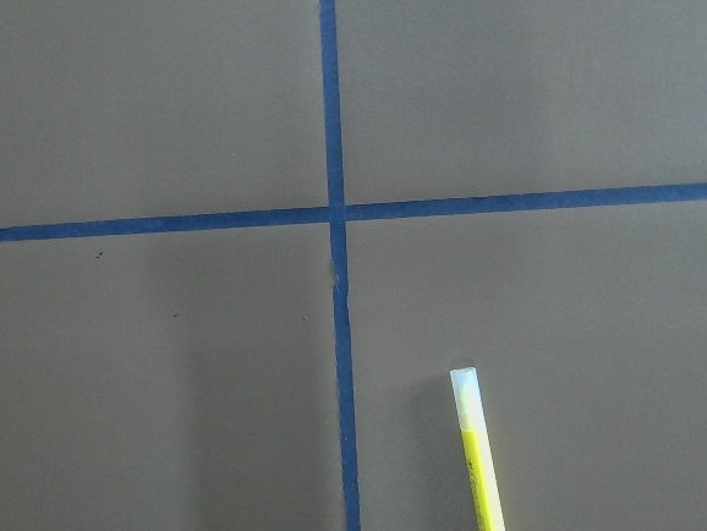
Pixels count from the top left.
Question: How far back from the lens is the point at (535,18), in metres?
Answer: Approximately 0.349 metres

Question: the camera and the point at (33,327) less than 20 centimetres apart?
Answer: No

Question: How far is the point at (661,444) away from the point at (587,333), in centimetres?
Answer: Approximately 8.0 centimetres

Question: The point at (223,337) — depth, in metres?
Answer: Approximately 0.365 metres

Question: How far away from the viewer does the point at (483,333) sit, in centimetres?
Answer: Approximately 35.4 centimetres

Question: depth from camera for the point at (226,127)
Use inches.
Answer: Approximately 14.3 inches

